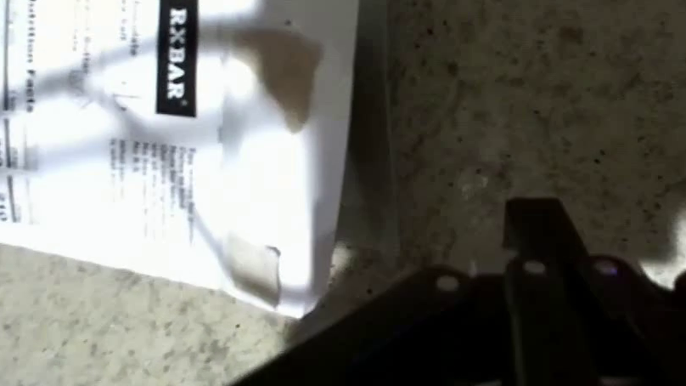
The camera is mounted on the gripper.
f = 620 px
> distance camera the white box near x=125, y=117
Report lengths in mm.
256 mm
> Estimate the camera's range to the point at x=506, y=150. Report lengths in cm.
24.8 cm
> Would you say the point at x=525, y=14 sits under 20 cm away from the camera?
no
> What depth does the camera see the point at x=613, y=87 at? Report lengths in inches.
8.9 in
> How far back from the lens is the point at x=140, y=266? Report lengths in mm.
265 mm
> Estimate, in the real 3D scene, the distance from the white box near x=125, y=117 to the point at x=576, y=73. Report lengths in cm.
17.8 cm
